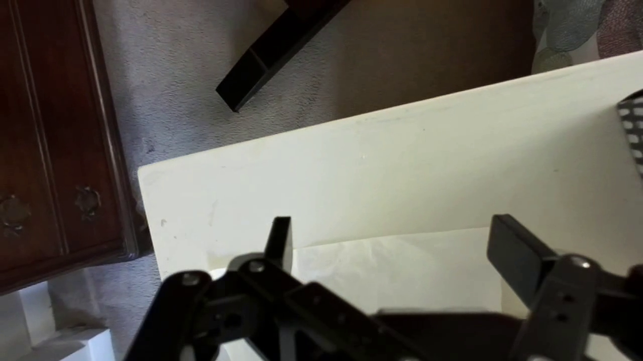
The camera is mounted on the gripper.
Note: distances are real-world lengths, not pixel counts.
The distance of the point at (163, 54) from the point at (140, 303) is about 30 inches.
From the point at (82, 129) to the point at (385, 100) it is 30 inches.
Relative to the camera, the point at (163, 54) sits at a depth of 41 inches.
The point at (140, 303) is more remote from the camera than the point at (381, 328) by 42 inches.
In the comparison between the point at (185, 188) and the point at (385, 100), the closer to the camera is the point at (185, 188).
